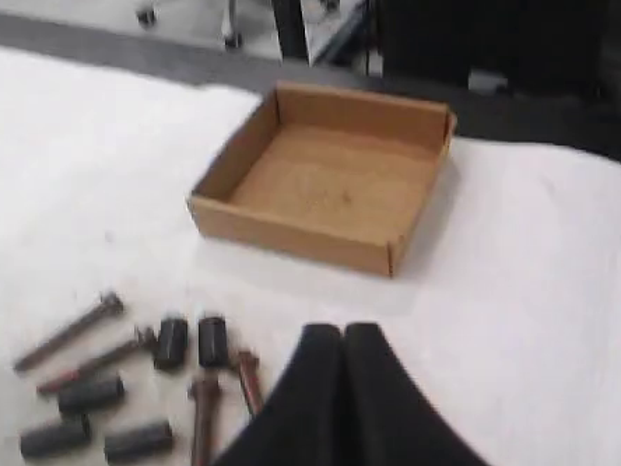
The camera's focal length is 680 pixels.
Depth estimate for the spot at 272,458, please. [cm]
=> 7.8 cm
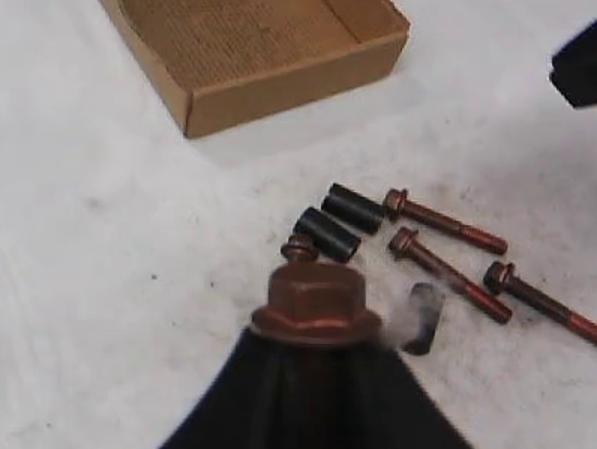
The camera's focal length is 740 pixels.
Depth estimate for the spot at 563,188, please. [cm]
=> 46.3 cm
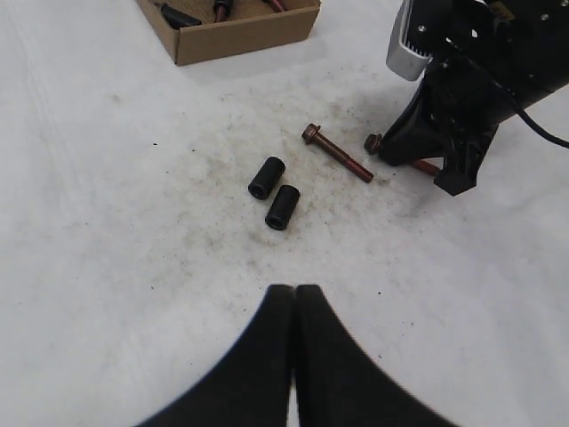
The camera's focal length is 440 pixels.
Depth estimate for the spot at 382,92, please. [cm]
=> 45.9 cm
